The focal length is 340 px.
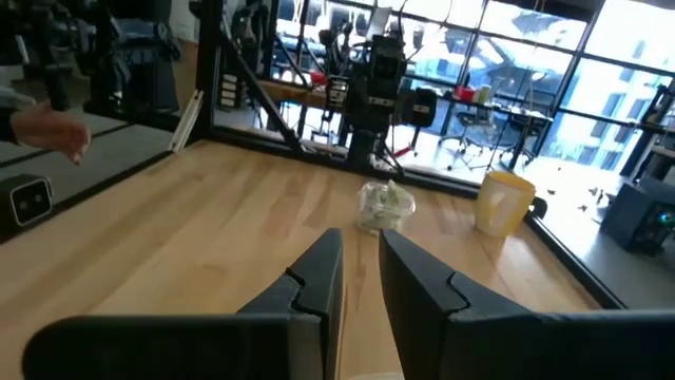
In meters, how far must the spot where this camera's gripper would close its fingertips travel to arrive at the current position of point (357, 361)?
0.244

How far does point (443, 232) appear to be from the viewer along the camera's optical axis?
59.0 cm

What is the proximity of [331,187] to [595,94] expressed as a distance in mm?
4606

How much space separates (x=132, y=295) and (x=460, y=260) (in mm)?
428

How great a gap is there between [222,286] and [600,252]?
3178 millimetres

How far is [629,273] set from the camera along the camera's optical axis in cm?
240.9

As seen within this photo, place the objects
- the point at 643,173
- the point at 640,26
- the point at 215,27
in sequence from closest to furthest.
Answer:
1. the point at 215,27
2. the point at 643,173
3. the point at 640,26

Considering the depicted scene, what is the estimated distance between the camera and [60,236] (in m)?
0.380

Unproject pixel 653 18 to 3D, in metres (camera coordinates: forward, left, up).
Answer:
(3.729, -3.483, 1.850)

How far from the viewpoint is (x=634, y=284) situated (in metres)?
2.272

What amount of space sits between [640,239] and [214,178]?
3.463 m

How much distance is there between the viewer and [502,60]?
160.31 inches

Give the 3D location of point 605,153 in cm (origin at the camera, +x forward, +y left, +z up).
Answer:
(401.8, -320.7, 40.8)

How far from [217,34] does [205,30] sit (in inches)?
1.07

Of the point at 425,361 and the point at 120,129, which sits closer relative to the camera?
the point at 425,361

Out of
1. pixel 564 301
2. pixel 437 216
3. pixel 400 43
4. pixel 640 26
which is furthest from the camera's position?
pixel 640 26

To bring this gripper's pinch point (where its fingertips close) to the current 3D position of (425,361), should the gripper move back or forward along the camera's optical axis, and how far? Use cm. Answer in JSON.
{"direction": "back", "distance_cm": 3.7}

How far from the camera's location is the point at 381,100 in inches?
23.14

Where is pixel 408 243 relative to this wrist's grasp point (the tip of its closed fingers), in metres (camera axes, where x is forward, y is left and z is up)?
(-0.015, -0.010, 0.003)

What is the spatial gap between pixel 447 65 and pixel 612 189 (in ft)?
7.639

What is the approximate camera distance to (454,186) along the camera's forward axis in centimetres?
78.5

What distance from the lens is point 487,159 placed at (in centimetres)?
406.8

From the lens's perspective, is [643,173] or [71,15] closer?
[71,15]

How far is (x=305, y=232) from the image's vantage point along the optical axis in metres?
0.498

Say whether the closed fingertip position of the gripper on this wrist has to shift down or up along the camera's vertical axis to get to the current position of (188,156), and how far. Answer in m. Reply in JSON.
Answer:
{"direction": "up", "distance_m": 0.080}

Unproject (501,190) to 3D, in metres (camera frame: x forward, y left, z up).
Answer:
(0.573, -0.279, -0.004)

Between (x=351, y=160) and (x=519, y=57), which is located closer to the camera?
(x=351, y=160)
